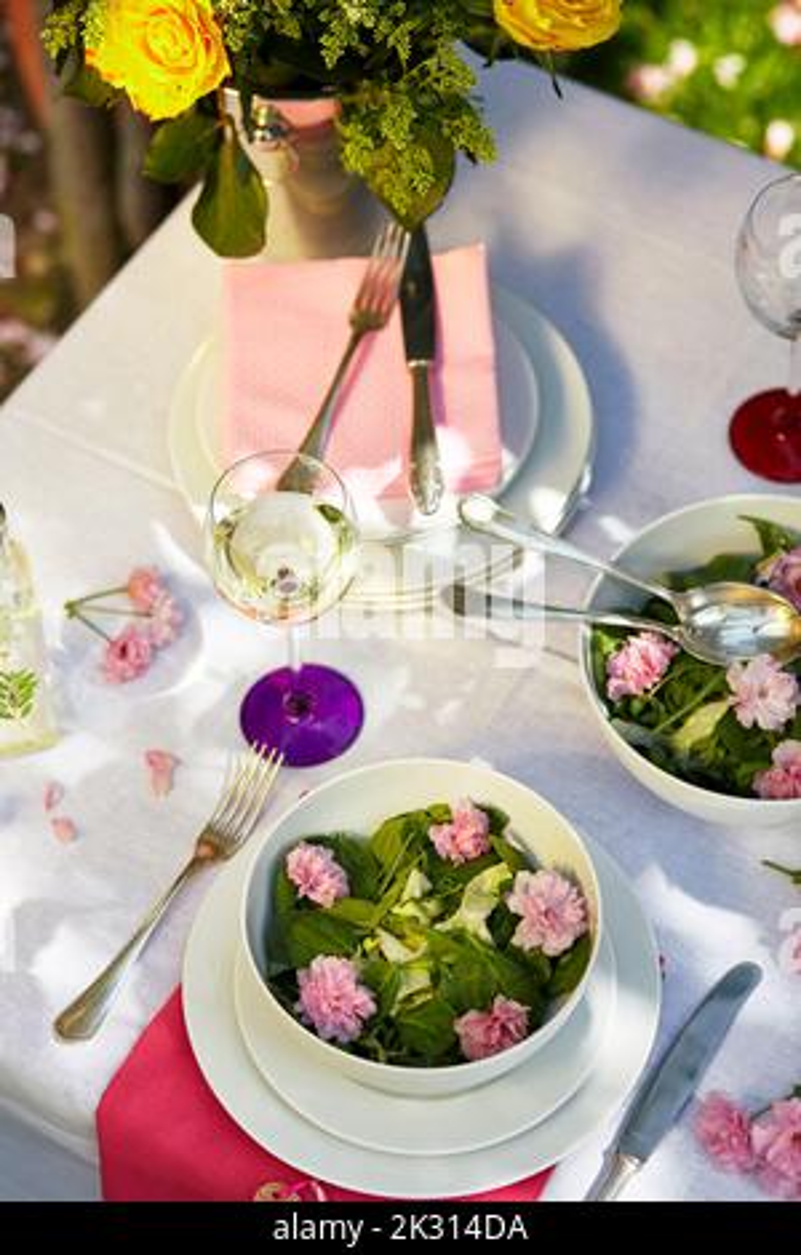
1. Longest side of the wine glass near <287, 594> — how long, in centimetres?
approx. 18.3 centimetres
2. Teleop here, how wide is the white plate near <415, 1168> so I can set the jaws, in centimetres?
approx. 24.1 centimetres
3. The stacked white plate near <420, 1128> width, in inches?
approx. 9.4 inches
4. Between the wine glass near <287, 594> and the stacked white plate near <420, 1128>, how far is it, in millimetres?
approx. 319 millimetres
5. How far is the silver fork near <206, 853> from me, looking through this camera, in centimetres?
approx. 173.2 centimetres
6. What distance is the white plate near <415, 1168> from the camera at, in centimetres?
approx. 160.3 centimetres
